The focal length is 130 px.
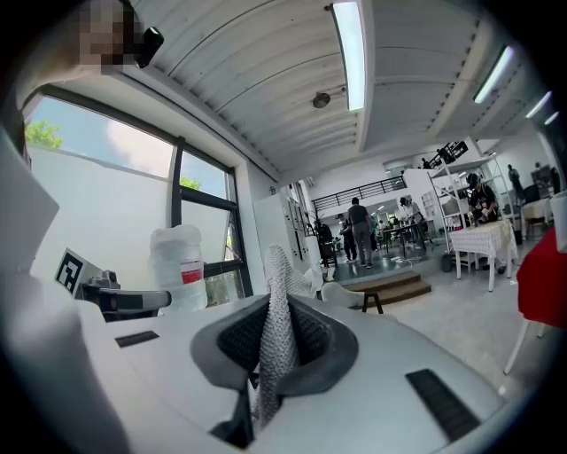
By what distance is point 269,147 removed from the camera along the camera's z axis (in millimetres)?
2115

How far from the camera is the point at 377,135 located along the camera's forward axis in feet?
6.359

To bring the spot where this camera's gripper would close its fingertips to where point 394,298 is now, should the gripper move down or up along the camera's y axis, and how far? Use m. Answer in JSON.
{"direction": "down", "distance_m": 0.954}

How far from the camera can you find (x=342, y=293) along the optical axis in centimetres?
100.3

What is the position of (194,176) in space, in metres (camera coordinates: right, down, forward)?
(-1.060, -0.653, 1.425)

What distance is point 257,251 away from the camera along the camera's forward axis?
5.649ft

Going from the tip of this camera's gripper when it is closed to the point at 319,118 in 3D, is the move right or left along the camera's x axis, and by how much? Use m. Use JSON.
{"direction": "right", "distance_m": 0.593}

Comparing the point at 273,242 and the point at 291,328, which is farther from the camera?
the point at 273,242

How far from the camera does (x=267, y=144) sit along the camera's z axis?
79.70 inches

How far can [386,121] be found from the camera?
160.6 cm

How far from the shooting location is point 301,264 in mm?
1767

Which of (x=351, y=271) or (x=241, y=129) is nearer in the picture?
(x=241, y=129)

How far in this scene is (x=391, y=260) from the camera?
2639mm

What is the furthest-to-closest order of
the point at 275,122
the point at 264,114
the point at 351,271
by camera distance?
the point at 351,271 > the point at 275,122 > the point at 264,114

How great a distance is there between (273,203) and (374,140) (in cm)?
252.3

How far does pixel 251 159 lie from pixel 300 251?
169.9 cm

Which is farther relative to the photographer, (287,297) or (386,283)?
(386,283)

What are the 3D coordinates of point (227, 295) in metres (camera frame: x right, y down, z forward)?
(-0.693, 0.863, 1.579)

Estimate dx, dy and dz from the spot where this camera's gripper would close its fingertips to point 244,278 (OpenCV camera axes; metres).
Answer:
(-0.495, 0.628, 1.650)

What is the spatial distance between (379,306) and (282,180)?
2876 mm

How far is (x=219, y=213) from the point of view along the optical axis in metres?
1.703

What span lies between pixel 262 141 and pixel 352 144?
5.992 feet

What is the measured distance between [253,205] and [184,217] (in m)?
0.883

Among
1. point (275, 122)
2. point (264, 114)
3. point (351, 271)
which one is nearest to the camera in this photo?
point (264, 114)

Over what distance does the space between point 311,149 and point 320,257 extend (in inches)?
83.65

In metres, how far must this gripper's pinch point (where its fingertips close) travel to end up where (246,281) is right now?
1.821

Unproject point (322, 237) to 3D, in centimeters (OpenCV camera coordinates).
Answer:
(99.5, 17.7, 303.5)
